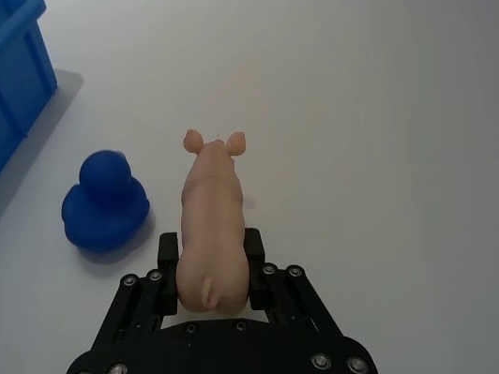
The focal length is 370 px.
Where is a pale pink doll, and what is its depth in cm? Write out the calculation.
Position in the image: (210, 216)
Endpoints: (212, 142), (212, 311)
Size in the image = 311 - 142 = 169 px
Real size ≈ 7.5 cm
Distance = focal length × real size / size in the image = 370 × 7.5 / 169 = 16.4 cm
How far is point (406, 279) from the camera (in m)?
0.187
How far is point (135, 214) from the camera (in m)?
0.190
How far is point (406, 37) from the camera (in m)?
0.335
